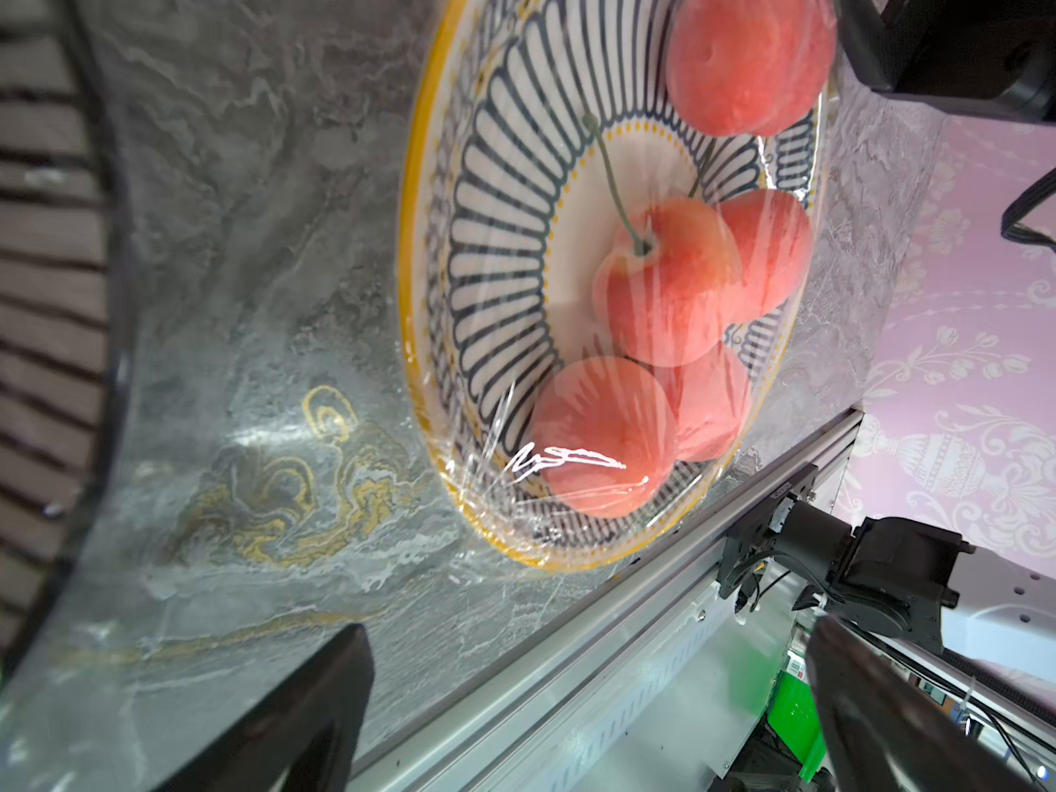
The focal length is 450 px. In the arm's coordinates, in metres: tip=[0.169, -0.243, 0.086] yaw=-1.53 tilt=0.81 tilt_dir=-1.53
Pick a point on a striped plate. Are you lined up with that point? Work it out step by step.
Striped plate: pixel (506, 224)
Where the gripper would land if it went straight down: (422, 479)
Gap right in the picture ≈ 0.034 m
Gap up in the picture ≈ 0.071 m
Picture right, in the arm's axes = (cos(yaw), sin(yaw)) = (cos(-1.53), sin(-1.53)) = (0.041, -0.999)
Picture up, in the arm's axes = (-sin(yaw), cos(yaw)) = (0.999, 0.041)
Move = gap right × picture right + gap up × picture up = 0.034 × (0.041, -0.999) + 0.071 × (0.999, 0.041) = (0.072, -0.031) m
Goal = tip + move = (0.169, -0.243) + (0.072, -0.031) = (0.241, -0.274) m
Distance to move = √(0.072² + (-0.031)²) = 0.078 m
Lined up (within 0.02 m)? 0.078 ≥ 0.02, so no
